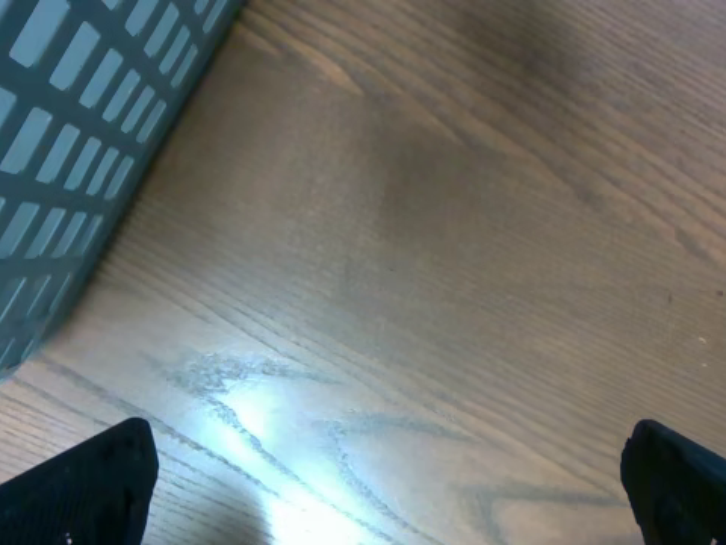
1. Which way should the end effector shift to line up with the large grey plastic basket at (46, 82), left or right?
Left.
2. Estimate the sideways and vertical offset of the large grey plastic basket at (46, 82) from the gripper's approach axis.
Left 12.3 cm / up 5.7 cm.
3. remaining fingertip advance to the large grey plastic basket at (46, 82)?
11.8 cm.
